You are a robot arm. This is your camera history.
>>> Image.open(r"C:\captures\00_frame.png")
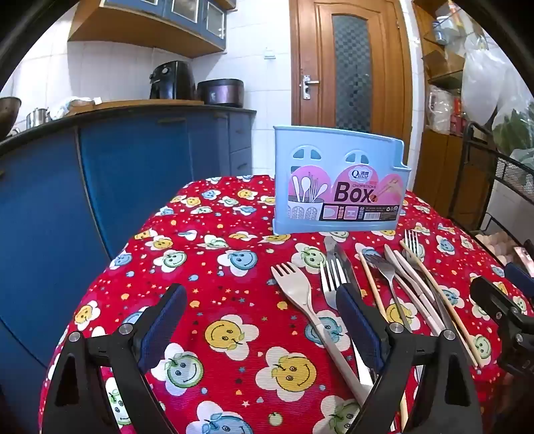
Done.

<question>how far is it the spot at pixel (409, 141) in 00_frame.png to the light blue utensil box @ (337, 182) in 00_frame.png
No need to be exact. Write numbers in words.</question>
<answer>one thousand four hundred four millimetres</answer>
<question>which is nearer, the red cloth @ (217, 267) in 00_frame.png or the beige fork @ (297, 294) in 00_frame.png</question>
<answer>the beige fork</answer>
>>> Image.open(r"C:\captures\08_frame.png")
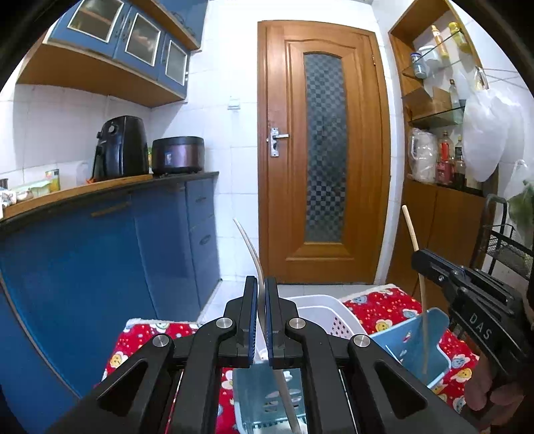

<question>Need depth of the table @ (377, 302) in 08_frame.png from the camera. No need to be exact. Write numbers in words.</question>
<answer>three hundred forty-four millimetres</answer>
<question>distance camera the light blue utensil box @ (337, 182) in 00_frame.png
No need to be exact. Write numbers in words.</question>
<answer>two hundred twenty-five millimetres</answer>
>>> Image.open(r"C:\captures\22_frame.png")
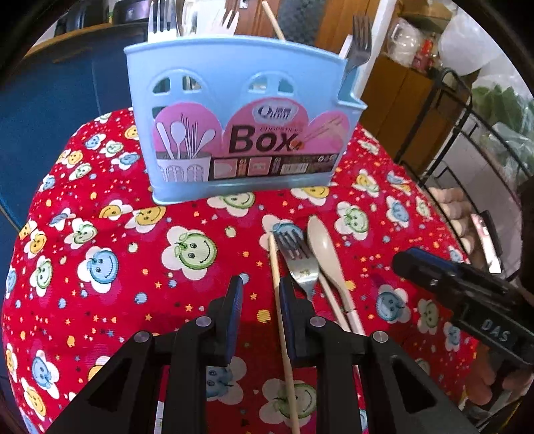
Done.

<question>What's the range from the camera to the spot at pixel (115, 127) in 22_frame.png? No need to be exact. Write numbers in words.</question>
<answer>two hundred thirty-eight millimetres</answer>
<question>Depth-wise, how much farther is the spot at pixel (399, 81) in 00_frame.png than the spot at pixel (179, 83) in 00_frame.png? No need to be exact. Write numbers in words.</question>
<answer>one hundred thirty-six millimetres</answer>
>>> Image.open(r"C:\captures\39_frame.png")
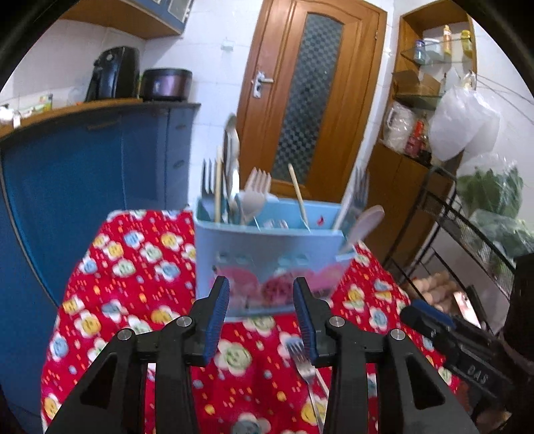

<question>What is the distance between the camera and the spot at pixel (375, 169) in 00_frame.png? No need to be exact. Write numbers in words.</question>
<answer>two hundred eighteen millimetres</answer>
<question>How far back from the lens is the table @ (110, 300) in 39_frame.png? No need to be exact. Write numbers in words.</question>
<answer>two hundred twelve millimetres</answer>
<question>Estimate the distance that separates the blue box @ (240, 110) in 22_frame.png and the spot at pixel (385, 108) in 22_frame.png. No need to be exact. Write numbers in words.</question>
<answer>one thousand sixty-three millimetres</answer>
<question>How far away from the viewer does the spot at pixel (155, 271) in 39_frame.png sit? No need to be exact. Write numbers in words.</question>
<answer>two hundred seventy-eight millimetres</answer>
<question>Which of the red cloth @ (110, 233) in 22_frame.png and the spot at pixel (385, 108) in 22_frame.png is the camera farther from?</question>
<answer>the spot at pixel (385, 108) in 22_frame.png</answer>
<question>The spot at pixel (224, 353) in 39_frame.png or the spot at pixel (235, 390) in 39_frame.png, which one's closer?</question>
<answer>the spot at pixel (235, 390) in 39_frame.png</answer>
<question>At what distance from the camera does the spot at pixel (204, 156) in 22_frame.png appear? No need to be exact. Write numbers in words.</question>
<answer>one hundred forty-three millimetres</answer>
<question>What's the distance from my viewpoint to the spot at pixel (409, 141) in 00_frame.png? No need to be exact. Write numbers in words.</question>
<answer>one thousand ninety-two millimetres</answer>
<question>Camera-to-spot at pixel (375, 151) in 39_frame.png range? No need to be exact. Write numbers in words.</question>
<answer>one thousand one hundred fourteen millimetres</answer>
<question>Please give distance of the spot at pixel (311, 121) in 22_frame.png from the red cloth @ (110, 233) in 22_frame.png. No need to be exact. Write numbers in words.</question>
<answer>one hundred eighty-six millimetres</answer>
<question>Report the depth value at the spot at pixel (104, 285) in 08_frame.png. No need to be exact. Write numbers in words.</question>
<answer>four hundred twenty-one millimetres</answer>
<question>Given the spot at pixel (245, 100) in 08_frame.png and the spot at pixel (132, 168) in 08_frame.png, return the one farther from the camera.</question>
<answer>the spot at pixel (245, 100) in 08_frame.png</answer>
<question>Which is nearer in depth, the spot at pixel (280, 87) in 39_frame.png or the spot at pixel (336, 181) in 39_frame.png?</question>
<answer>the spot at pixel (280, 87) in 39_frame.png</answer>
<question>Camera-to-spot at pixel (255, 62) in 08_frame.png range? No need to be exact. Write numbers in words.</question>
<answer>one thousand twenty-six millimetres</answer>
